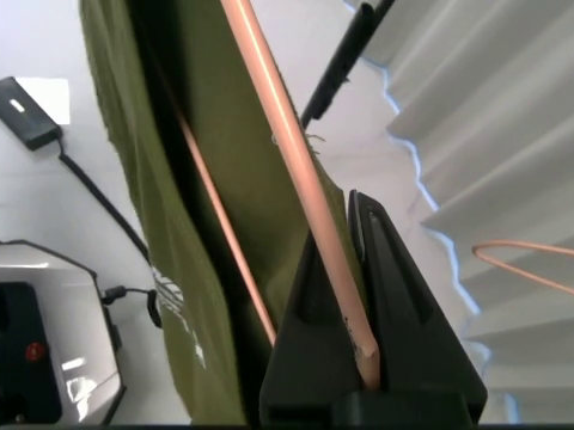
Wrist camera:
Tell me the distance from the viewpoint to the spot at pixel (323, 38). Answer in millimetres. Close to 1614 millimetres.
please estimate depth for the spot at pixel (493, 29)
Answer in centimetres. The spot at pixel (493, 29) sits about 108.1 centimetres away.
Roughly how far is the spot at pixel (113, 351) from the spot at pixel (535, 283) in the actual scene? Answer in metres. I get 1.105 metres.
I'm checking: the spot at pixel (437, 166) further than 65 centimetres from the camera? yep
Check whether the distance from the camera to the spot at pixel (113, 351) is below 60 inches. yep
